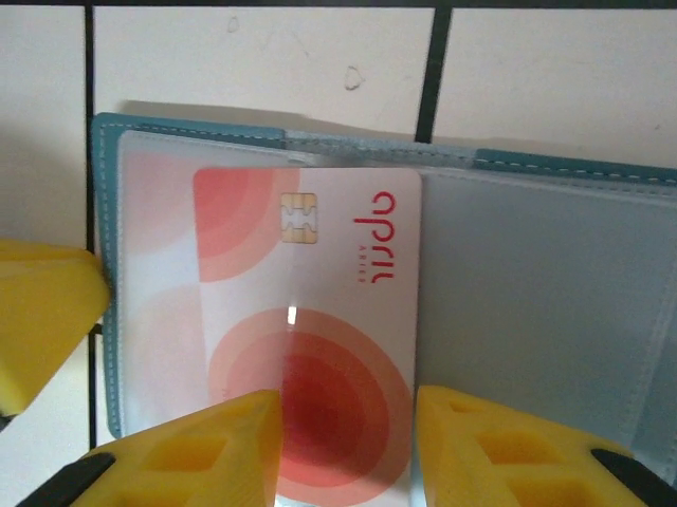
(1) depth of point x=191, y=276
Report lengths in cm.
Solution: Its depth is about 10.8 cm.
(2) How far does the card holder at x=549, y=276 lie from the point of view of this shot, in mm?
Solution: I'd say 85 mm.
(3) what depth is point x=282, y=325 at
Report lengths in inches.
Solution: 3.9 in or so.
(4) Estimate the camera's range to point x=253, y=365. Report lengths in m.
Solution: It's 0.104 m away.
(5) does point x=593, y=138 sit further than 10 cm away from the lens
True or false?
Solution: false
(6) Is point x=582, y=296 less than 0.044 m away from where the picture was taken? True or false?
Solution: false
